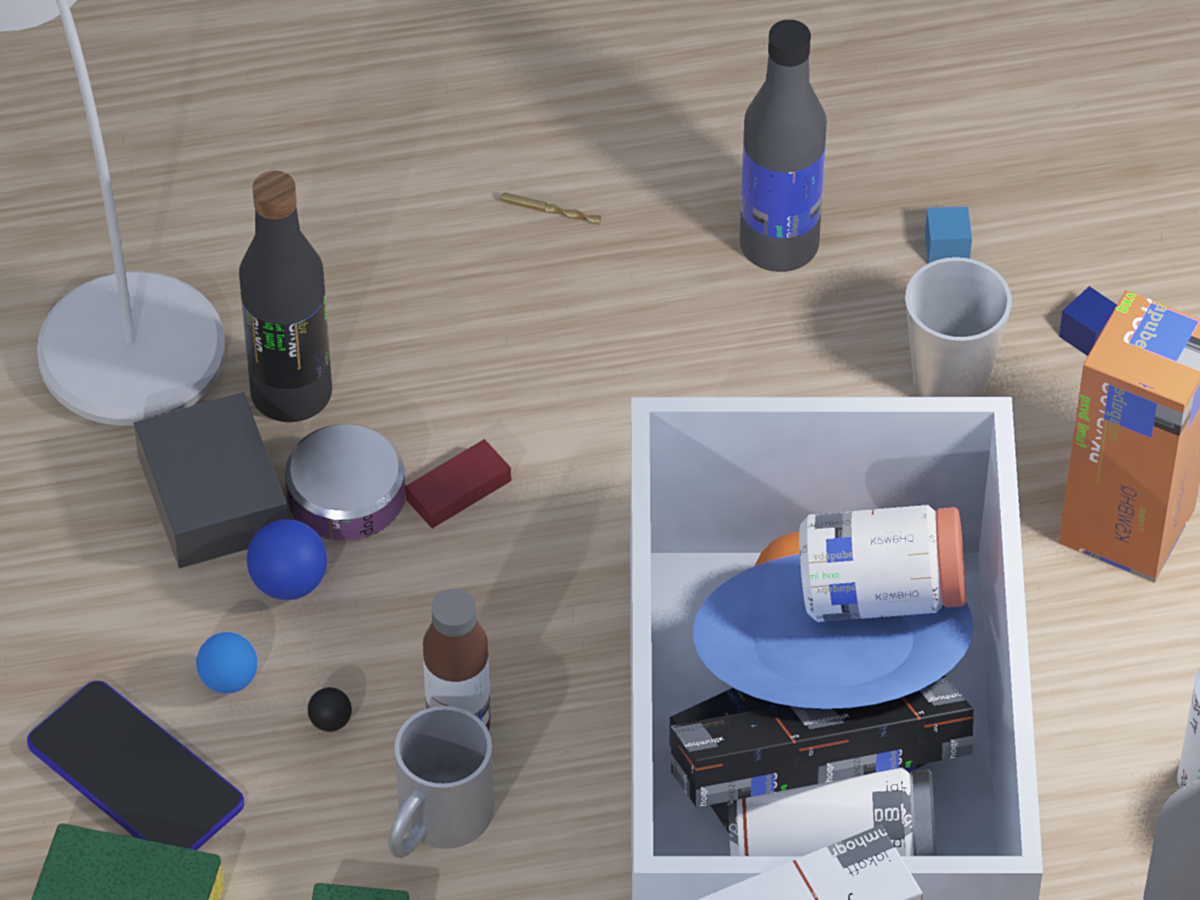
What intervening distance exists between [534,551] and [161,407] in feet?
0.970

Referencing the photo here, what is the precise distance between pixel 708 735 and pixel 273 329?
1.569 ft

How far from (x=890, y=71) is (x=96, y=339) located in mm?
654

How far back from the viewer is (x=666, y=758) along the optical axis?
323.5 centimetres

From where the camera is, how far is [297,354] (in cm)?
334.9

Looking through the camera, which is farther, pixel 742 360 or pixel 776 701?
pixel 742 360

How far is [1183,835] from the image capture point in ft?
9.527

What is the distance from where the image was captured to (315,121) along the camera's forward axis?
11.755ft

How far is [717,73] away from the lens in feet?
11.851

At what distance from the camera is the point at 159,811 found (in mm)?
3203

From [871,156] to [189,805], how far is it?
76.3 cm

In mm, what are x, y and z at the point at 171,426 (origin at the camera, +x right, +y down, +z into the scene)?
(-307, -17, 3355)

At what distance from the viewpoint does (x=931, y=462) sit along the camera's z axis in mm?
3252

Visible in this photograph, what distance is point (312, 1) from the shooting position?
3.656 metres

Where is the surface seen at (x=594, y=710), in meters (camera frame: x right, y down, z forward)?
(-0.004, 0.181, 3.262)

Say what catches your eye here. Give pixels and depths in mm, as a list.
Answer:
- cube (948, 233): 3478 mm

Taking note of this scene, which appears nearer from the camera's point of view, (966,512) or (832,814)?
(832,814)

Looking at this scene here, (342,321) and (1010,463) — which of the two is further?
(342,321)
